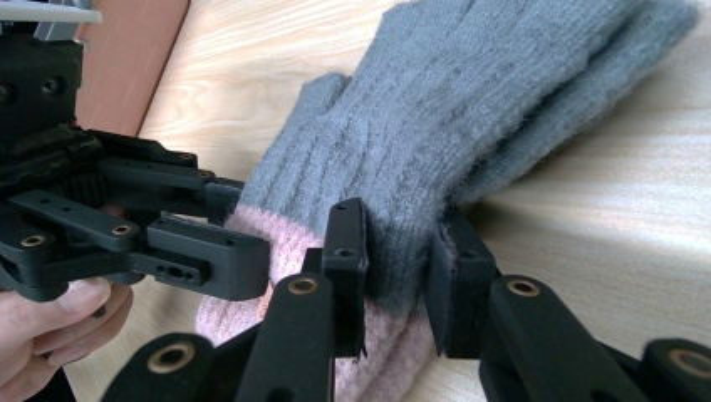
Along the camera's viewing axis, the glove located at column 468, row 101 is 8.8 cm out.
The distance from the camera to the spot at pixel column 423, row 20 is 12.0 cm.
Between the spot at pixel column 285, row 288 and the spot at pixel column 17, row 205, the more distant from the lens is the spot at pixel column 17, row 205.
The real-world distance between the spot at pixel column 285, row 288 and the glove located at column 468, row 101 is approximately 6.1 cm.
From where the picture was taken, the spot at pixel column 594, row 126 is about 10.1 cm away.
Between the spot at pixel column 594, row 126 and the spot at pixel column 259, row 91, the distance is 19.1 cm.
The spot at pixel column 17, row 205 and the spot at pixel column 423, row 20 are 14.9 cm apart.
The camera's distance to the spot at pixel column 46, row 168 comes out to 14.0 cm.
